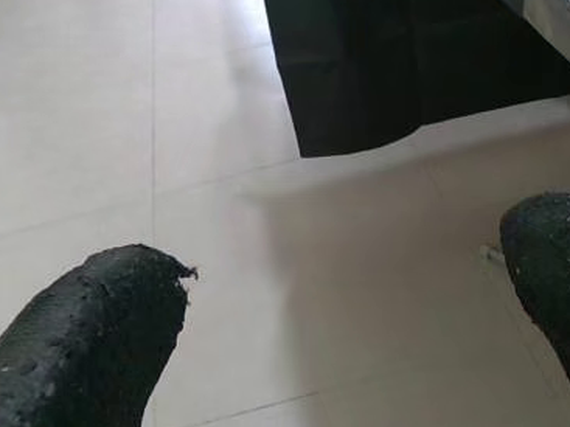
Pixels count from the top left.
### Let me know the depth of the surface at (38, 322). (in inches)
2.9 inches

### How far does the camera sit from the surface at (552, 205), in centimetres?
9.1 centimetres

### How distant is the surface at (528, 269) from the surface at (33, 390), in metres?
0.068 metres

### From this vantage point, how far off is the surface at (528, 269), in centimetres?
9.2 centimetres

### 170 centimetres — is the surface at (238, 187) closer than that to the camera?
yep

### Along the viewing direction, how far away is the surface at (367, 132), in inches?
39.3 inches

